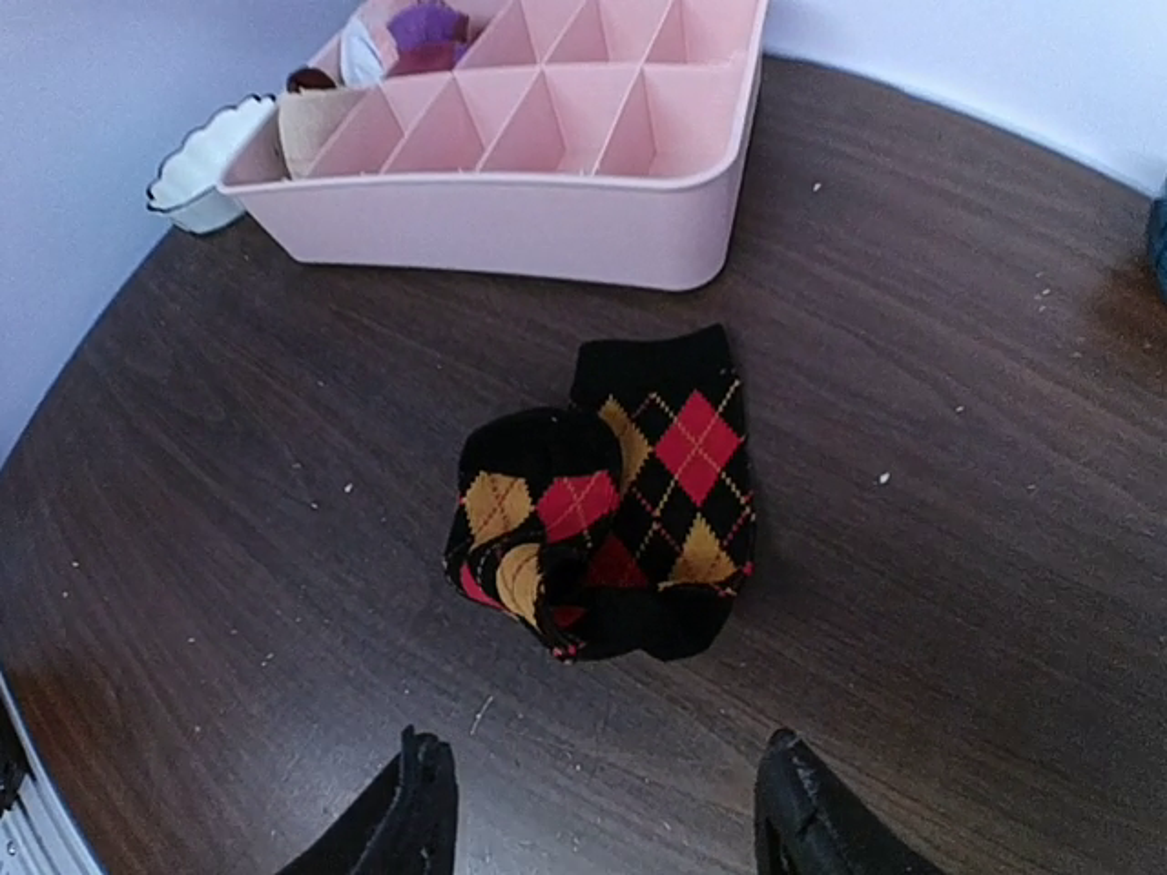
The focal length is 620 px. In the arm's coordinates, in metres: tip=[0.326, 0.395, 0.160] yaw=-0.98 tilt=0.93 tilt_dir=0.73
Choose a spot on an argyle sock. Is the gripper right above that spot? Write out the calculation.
Argyle sock: pixel (670, 566)
Where the gripper would land: (673, 751)
Error right in the image ≈ 0.002 m
Error up in the image ≈ 0.075 m
Image right, in the arm's axes = (cos(yaw), sin(yaw)) = (cos(-0.98), sin(-0.98)) = (0.557, -0.830)
Image up, in the arm's axes = (-sin(yaw), cos(yaw)) = (0.830, 0.557)
Move = error right * image right + error up * image up = 0.002 * (0.557, -0.830) + 0.075 * (0.830, 0.557) = (0.063, 0.040) m
New position = tip + move = (0.326, 0.395) + (0.063, 0.040) = (0.389, 0.435) m
Distance to move = sqrt(0.063^2 + 0.040^2) = 0.075 m
Lined up (within 0.02 m)? 0.075 >= 0.02, so no
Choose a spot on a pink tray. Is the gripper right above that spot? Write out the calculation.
Pink tray: pixel (577, 154)
Where the gripper would land: (673, 751)
Error right in the image ≈ -0.033 m
Error up in the image ≈ 0.331 m
Image right, in the arm's axes = (cos(yaw), sin(yaw)) = (cos(-0.98), sin(-0.98)) = (0.557, -0.830)
Image up, in the arm's axes = (-sin(yaw), cos(yaw)) = (0.830, 0.557)
Move = error right * image right + error up * image up = -0.033 * (0.557, -0.830) + 0.331 * (0.830, 0.557) = (0.256, 0.212) m
New position = tip + move = (0.326, 0.395) + (0.256, 0.212) = (0.582, 0.607) m
Distance to move = sqrt(0.256^2 + 0.212^2) = 0.332 m
Lined up (within 0.02 m)? 0.332 >= 0.02, so no
